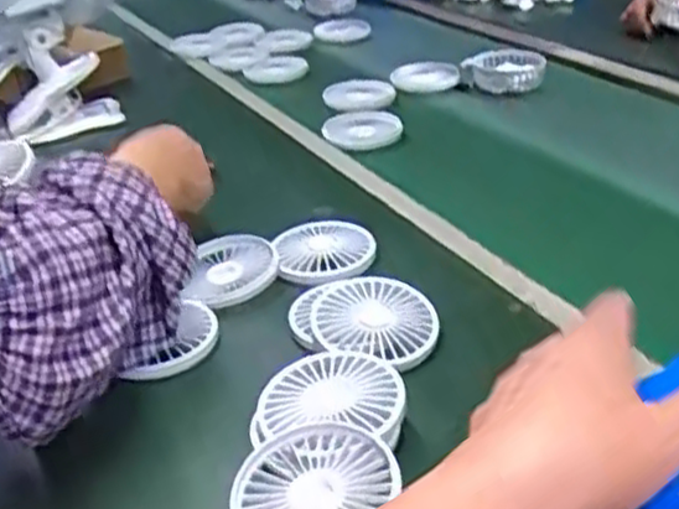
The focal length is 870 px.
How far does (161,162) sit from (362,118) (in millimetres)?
387

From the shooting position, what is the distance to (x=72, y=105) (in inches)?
41.29

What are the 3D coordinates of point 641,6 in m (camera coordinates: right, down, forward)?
(0.432, -0.355, 1.254)

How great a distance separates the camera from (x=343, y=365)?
54.7 centimetres

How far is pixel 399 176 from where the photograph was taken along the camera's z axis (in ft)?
3.27

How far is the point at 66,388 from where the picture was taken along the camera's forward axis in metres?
0.47

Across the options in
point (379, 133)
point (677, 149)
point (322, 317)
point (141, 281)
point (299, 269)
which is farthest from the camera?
point (677, 149)

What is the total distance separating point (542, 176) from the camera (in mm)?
1029

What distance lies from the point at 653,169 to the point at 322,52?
511 mm

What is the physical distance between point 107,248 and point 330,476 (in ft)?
0.62

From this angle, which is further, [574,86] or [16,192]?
[574,86]

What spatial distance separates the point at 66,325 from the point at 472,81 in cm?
78.9

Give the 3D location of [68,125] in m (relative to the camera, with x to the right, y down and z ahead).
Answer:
(-0.311, -0.148, 0.995)

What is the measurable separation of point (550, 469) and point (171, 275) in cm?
34.8

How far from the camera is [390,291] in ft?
2.08

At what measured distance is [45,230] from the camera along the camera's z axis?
477mm

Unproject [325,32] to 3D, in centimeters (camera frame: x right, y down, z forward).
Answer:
(-2.3, -36.1, 141.8)

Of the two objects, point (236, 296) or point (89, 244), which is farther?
point (236, 296)

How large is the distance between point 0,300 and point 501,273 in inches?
18.47

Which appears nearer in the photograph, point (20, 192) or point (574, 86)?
point (20, 192)

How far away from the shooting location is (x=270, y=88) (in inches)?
47.15

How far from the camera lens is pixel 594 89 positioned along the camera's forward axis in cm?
108.4

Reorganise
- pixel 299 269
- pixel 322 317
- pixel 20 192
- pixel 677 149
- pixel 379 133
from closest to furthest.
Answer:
pixel 20 192
pixel 322 317
pixel 299 269
pixel 379 133
pixel 677 149
